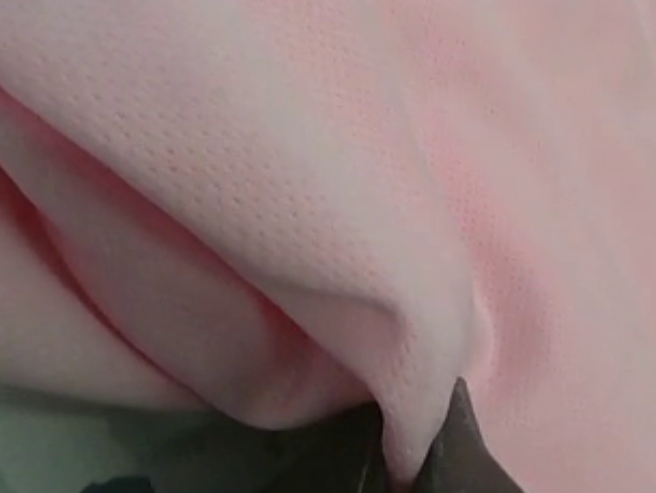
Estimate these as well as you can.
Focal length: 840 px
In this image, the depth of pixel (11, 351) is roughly 10.5 centimetres.
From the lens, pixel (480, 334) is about 14.5 centimetres away.
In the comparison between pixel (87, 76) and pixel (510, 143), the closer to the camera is pixel (87, 76).
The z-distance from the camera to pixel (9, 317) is 10.3 centimetres.
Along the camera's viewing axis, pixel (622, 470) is 17.2 centimetres out.
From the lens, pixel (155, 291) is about 10.9 centimetres away.
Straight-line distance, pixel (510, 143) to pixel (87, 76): 9.2 centimetres.
